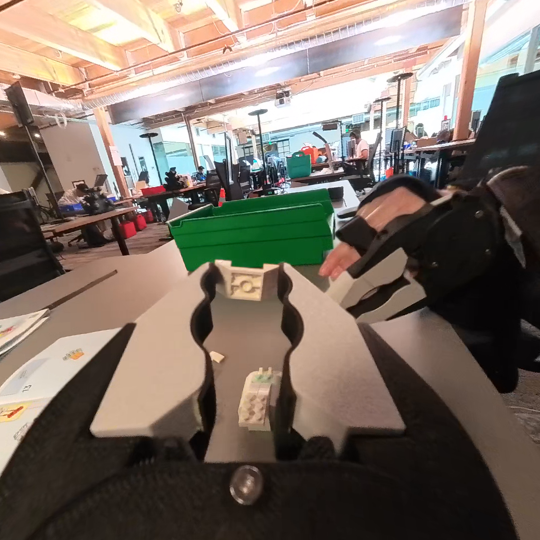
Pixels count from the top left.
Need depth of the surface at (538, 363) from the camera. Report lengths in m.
0.575 m
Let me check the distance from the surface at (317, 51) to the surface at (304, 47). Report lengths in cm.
40.9 cm
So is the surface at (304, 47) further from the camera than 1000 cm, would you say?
no
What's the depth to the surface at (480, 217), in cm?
21.2 cm
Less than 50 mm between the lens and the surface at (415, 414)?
no
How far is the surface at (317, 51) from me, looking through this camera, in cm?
546.8 cm
